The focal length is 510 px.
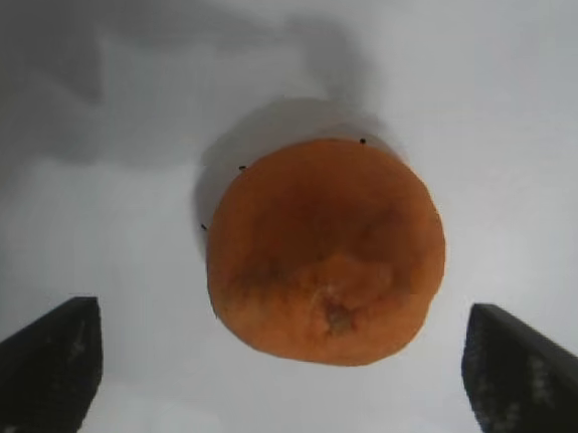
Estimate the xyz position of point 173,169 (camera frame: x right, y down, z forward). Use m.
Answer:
(-0.038, -0.016, 0.170)

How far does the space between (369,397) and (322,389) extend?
17mm

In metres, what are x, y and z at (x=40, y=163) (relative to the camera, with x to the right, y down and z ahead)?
(-0.082, -0.018, 0.171)

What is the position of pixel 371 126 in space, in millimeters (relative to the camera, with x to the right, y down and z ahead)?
(26, -29, 163)

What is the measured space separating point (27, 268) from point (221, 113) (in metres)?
0.089

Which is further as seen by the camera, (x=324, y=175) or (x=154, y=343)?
(x=154, y=343)

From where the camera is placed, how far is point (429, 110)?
0.528 feet

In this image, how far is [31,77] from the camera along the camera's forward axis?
0.163m

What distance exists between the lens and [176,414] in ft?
0.644

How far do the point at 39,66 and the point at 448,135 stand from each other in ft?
0.429

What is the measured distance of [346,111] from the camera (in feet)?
0.530

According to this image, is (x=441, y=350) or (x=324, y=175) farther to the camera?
(x=441, y=350)

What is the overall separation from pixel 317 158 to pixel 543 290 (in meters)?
0.094

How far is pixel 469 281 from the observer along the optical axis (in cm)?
17.6

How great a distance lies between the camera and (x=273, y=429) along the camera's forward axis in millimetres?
196

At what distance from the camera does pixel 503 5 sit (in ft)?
0.498

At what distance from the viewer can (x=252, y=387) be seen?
19.2 centimetres

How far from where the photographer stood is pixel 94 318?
0.117 metres

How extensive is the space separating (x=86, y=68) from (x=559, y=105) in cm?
14.7

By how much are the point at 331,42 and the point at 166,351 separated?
4.78 inches
